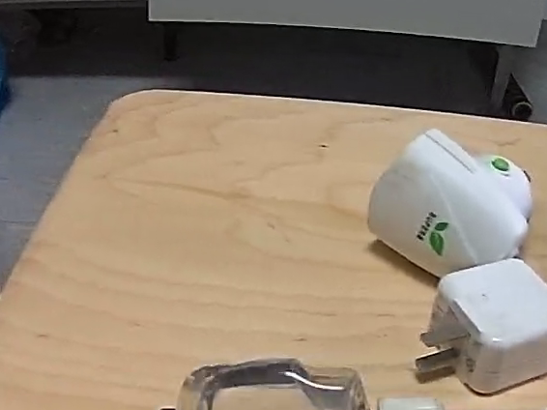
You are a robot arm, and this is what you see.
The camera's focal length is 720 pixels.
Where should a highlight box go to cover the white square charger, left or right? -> Right
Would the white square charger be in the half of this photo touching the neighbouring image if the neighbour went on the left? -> No
